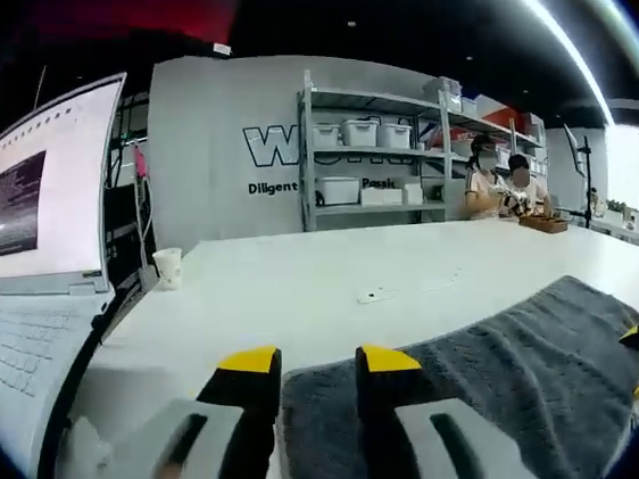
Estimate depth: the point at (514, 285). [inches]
The point at (514, 285) sits 15.5 in from the camera.
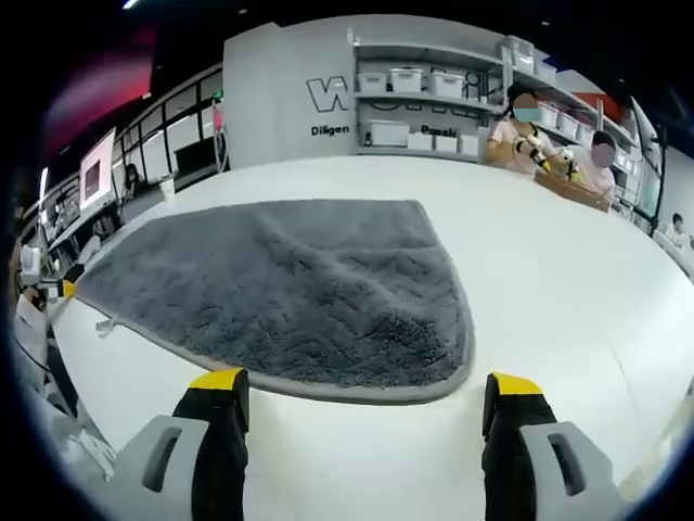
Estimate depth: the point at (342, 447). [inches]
The point at (342, 447) sits 3.4 in from the camera.
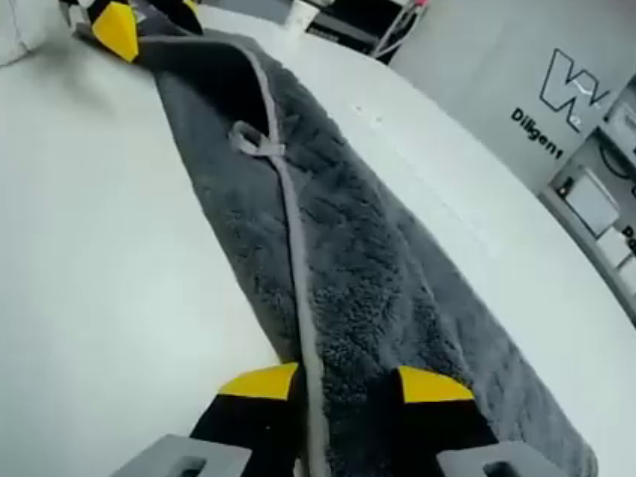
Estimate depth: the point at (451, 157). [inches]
The point at (451, 157) sits 20.1 in from the camera.
